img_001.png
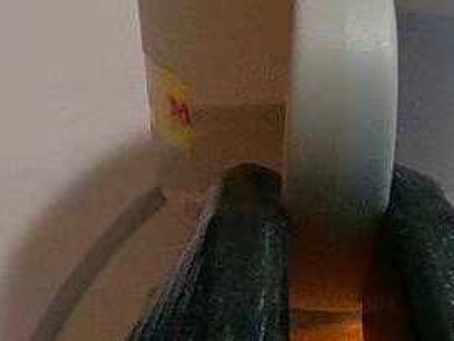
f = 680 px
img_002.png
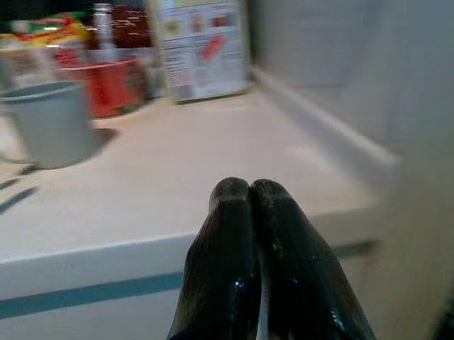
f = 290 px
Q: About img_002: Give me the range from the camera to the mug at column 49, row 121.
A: In camera coordinates, the mug at column 49, row 121 has a depth of 28.5 cm.
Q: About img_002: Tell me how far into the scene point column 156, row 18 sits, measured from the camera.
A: From where the picture was taken, point column 156, row 18 is about 42.7 cm away.
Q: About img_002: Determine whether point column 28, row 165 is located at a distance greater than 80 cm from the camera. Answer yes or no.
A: no
